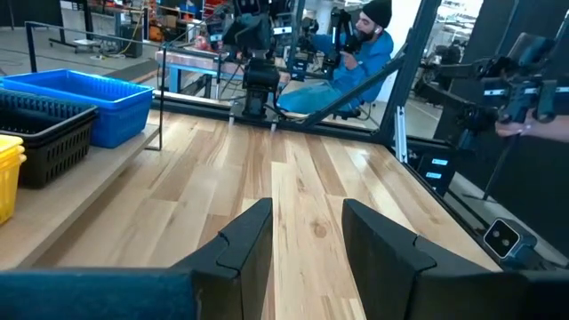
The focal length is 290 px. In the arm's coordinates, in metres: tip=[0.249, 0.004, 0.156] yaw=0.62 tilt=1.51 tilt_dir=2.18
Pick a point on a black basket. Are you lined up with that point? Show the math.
Black basket: pixel (46, 116)
Spot straight below the gripper: below the image
Offset right in the image: about -0.302 m
Offset up in the image: about 0.253 m
Image right, in the arm's axes = (cos(yaw), sin(yaw)) = (cos(0.62), sin(0.62)) = (0.814, 0.581)
Image up, in the arm's axes = (-sin(yaw), cos(yaw)) = (-0.581, 0.814)
Move = offset right * image right + offset up * image up = -0.302 * (0.814, 0.581) + 0.253 * (-0.581, 0.814) = (-0.393, 0.030) m
Target = tip + move = (0.249, 0.004) + (-0.393, 0.030) = (-0.144, 0.034) m
Distance to move = sqrt((-0.393)^2 + 0.030^2) = 0.394 m
Lined up (within 0.02 m)? 0.394 >= 0.02, so no
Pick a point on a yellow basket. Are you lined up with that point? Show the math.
Yellow basket: pixel (11, 164)
Spot straight below the gripper: below the image
Offset right in the image: about -0.224 m
Offset up in the image: about 0.115 m
Image right, in the arm's axes = (cos(yaw), sin(yaw)) = (cos(0.62), sin(0.62)) = (0.814, 0.581)
Image up, in the arm's axes = (-sin(yaw), cos(yaw)) = (-0.581, 0.814)
Move = offset right * image right + offset up * image up = -0.224 * (0.814, 0.581) + 0.115 * (-0.581, 0.814) = (-0.249, -0.037) m
Target = tip + move = (0.249, 0.004) + (-0.249, -0.037) = (0.000, -0.033) m
Distance to move = sqrt((-0.249)^2 + (-0.037)^2) = 0.252 m
Lined up (within 0.02 m)? 0.252 >= 0.02, so no
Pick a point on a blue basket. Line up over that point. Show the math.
Blue basket: pixel (133, 98)
Spot straight below the gripper: below the image
Offset right in the image: about -0.221 m
Offset up in the image: about 0.309 m
Image right, in the arm's axes = (cos(yaw), sin(yaw)) = (cos(0.62), sin(0.62)) = (0.814, 0.581)
Image up, in the arm's axes = (-sin(yaw), cos(yaw)) = (-0.581, 0.814)
Move = offset right * image right + offset up * image up = -0.221 * (0.814, 0.581) + 0.309 * (-0.581, 0.814) = (-0.359, 0.123) m
Target = tip + move = (0.249, 0.004) + (-0.359, 0.123) = (-0.110, 0.127) m
Distance to move = sqrt((-0.359)^2 + 0.123^2) = 0.379 m
Already lined up (within 0.02 m)? 0.379 >= 0.02, so no
